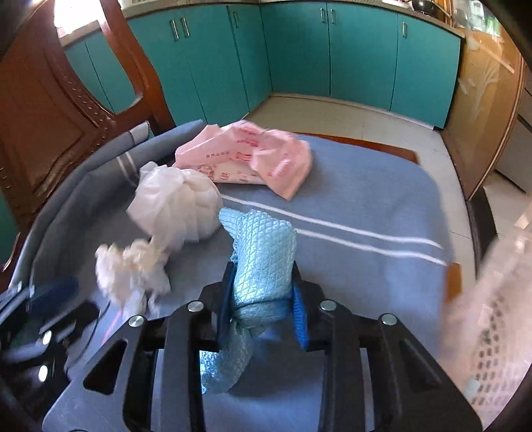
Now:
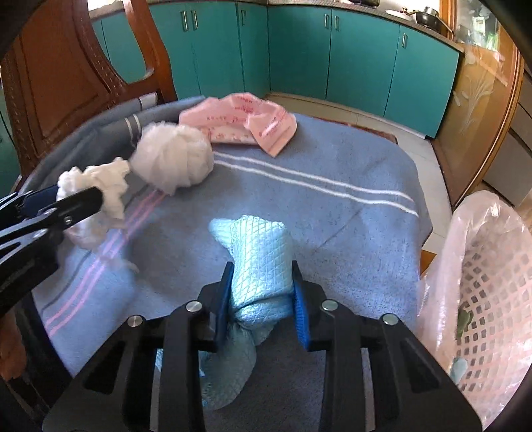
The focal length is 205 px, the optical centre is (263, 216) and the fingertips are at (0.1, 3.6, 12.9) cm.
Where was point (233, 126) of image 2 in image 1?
[238, 163]
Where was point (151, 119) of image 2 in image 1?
[145, 156]
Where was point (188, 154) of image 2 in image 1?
[196, 205]
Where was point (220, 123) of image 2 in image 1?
[222, 160]
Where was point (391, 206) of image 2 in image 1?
[419, 259]
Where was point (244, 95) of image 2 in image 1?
[247, 127]
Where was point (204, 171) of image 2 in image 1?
[215, 225]
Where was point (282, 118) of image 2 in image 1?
[294, 154]
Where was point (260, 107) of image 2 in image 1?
[267, 141]
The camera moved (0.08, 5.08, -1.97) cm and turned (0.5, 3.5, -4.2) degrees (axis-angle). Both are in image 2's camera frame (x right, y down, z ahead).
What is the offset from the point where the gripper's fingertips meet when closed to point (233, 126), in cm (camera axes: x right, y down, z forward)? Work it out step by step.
In image 1: (238, 163)
Lens distortion: too large to triangulate
Depth ≈ 22.0 cm
Right of the camera ≈ -3.4 cm
Down from the camera ≈ -10.4 cm
From the fingertips = (right, down, depth) - fingertips = (-3.4, -10.4, 22.0) - (0.1, 3.6, 12.9) = (-3.5, -14.0, 9.1) cm
Is that point where the fingertips would close? no
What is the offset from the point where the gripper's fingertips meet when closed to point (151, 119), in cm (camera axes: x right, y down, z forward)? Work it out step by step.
In image 1: (145, 156)
Lens distortion: too large to triangulate
Depth ≈ 23.8 cm
Right of the camera ≈ -16.1 cm
Down from the camera ≈ -13.9 cm
From the fingertips = (right, down, depth) - fingertips = (-16.1, -13.9, 23.8) - (0.1, 3.6, 12.9) = (-16.2, -17.5, 10.9) cm
Is that point where the fingertips would close? no
